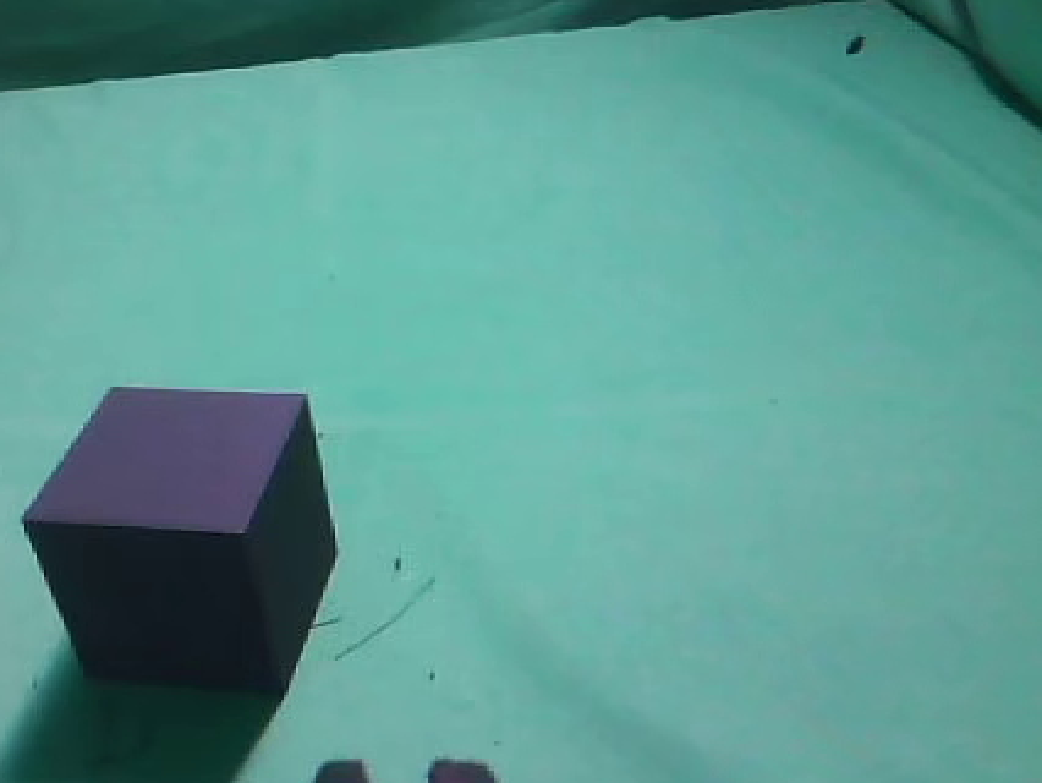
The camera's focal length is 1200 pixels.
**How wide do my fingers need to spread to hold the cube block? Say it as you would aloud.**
eight centimetres

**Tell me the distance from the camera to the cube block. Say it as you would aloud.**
twenty-eight centimetres

